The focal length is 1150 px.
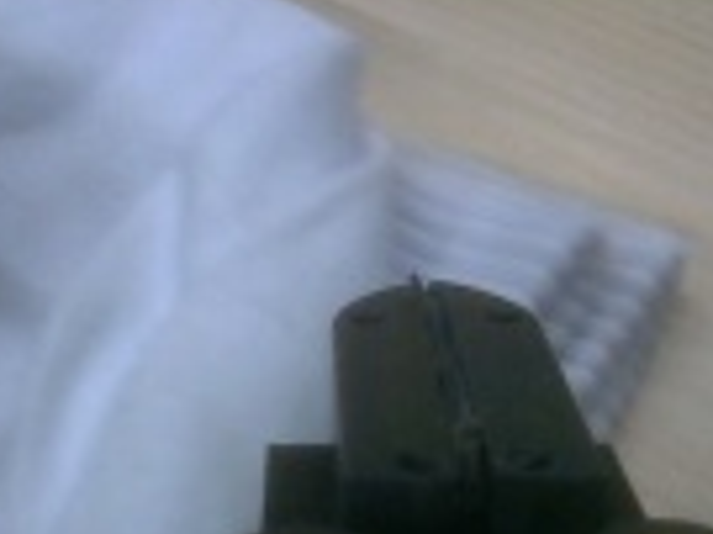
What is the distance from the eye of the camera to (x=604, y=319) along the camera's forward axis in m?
0.138

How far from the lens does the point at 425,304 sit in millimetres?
94

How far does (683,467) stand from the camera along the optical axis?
14.1 cm

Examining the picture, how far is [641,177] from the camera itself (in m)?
0.154

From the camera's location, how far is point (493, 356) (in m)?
0.086

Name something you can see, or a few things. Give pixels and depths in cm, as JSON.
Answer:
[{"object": "ribbed cuff", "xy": [562, 277], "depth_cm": 13.5}]

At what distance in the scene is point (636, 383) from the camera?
0.471ft

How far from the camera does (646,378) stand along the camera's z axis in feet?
0.472

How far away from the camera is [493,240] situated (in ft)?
0.450
